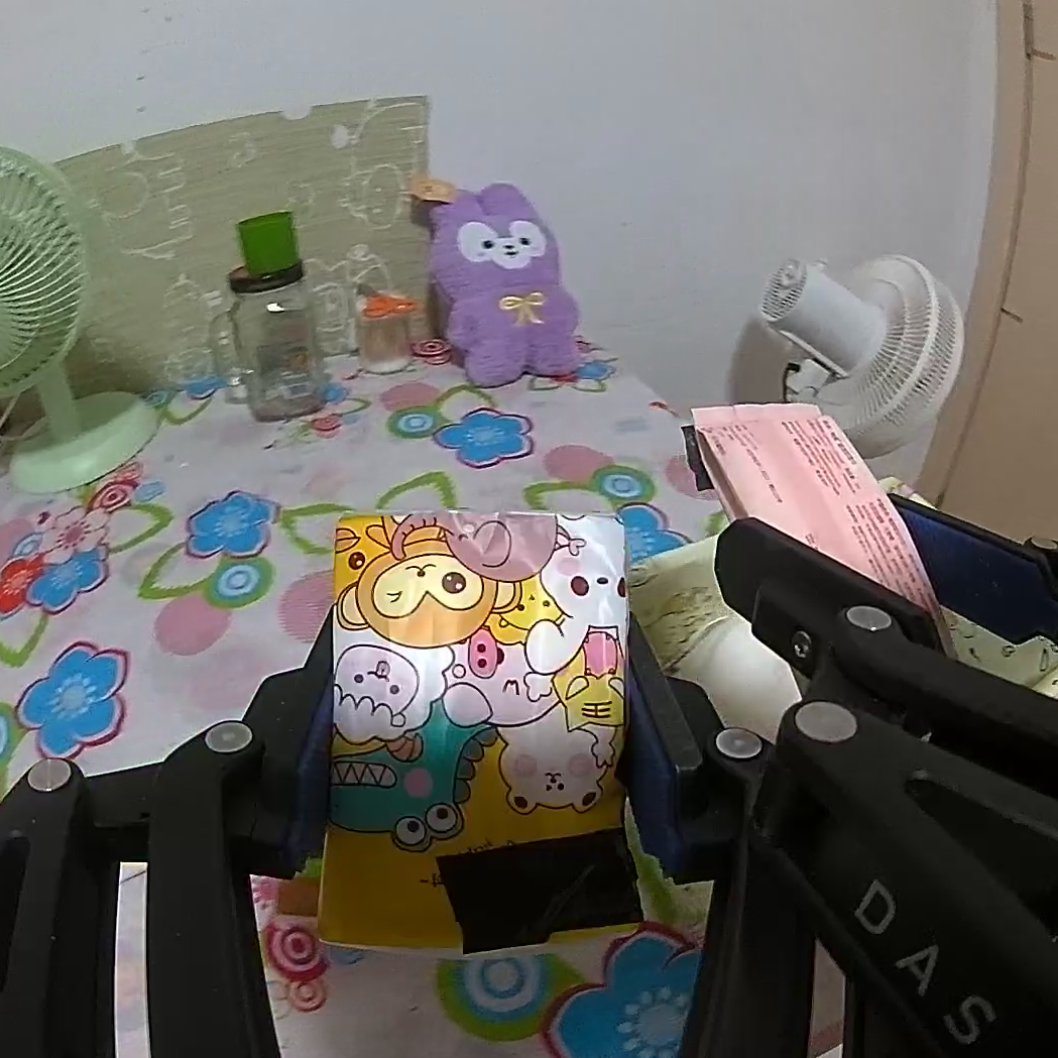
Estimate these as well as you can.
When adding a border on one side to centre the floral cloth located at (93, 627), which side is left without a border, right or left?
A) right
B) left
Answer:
A) right
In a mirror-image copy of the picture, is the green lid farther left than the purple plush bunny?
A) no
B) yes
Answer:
A) no
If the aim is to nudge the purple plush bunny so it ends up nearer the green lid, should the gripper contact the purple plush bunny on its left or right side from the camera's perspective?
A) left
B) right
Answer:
B) right
